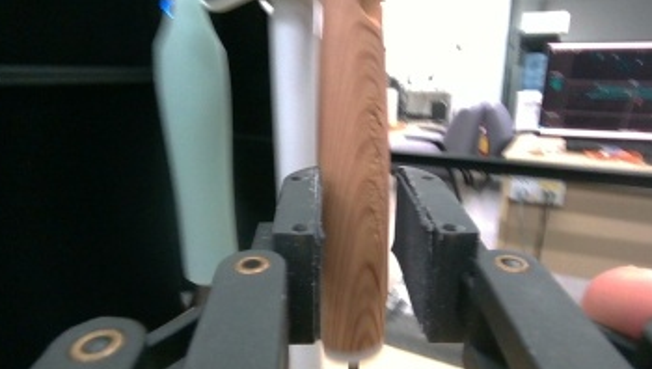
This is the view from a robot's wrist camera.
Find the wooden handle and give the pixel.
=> (353, 153)
